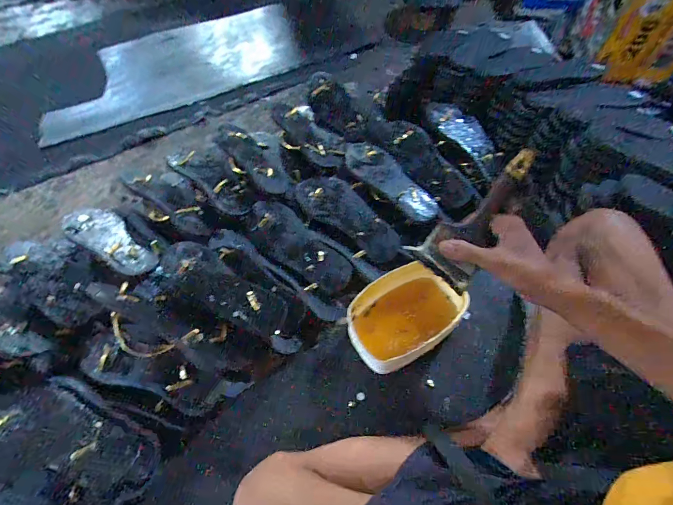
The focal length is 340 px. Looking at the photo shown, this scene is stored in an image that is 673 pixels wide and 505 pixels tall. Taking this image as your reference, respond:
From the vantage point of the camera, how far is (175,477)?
0.522m

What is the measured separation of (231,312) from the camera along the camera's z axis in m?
0.583

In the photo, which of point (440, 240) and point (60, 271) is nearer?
point (440, 240)

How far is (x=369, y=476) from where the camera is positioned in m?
0.444

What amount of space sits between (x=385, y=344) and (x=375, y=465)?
0.630 ft

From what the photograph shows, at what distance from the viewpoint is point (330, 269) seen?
2.111ft

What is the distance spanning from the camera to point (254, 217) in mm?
676

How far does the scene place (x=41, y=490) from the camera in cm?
47.0

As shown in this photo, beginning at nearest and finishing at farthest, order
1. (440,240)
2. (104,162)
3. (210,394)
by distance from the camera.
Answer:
1. (440,240)
2. (210,394)
3. (104,162)

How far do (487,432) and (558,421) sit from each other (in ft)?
0.303

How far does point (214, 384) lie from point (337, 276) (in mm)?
275

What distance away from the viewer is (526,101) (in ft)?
2.345

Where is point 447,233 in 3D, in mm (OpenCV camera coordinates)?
(141, -24, 439)

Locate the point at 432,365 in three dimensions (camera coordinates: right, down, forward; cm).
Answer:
(16.2, 19.1, 58.2)

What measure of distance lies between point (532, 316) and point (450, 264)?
19.3 centimetres

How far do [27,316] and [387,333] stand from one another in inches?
23.66

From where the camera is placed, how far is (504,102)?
0.728 meters

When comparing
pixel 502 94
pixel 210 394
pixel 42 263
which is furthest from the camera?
pixel 502 94

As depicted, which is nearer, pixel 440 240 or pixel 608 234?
pixel 440 240

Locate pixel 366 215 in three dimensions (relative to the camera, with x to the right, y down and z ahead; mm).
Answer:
(58, -72, 667)

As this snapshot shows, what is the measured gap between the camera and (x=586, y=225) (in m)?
0.535

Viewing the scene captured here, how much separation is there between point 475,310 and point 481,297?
0.076 ft
